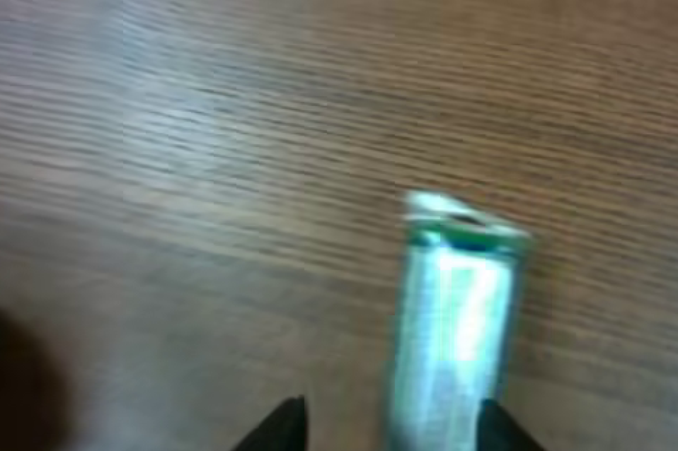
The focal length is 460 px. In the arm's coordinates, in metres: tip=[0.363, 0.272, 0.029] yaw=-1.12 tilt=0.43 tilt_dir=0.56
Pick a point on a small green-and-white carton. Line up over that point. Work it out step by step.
Small green-and-white carton: pixel (455, 354)
Going straight down, the gripper lands at: (397, 372)
Offset right in the image ≈ 0.015 m
Offset up in the image ≈ 0.010 m
Image right, in the arm's axes = (cos(yaw), sin(yaw)) = (cos(-1.12), sin(-1.12)) = (0.436, -0.900)
Image up, in the arm's axes = (-sin(yaw), cos(yaw)) = (0.900, 0.436)
Move = offset right × image right + offset up × image up = 0.015 × (0.436, -0.900) + 0.010 × (0.900, 0.436) = (0.016, -0.009) m
Goal = tip + move = (0.363, 0.272) + (0.016, -0.009) = (0.379, 0.263) m
Length of the move = √(0.016² + (-0.009)²) = 0.018 m
Lined up already (within 0.02 m)? 0.018 < 0.02, so yes
